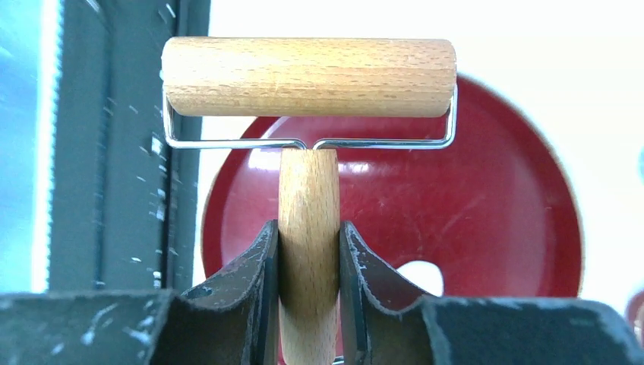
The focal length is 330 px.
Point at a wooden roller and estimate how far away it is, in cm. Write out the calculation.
Location: (231, 76)
Opposite edges: (163, 76), (455, 78)
Size in the image = sqrt((455 - 163)^2 + (78 - 76)^2) = 292 px
True size ≈ 10.3 cm
Distance from the camera = focal length * true size / size in the image = 330 * 10.3 / 292 = 11.6 cm
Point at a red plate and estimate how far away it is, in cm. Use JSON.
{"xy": [463, 207], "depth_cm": 27.3}
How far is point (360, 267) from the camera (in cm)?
9.3
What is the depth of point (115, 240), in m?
0.31
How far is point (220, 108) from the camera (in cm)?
12.2
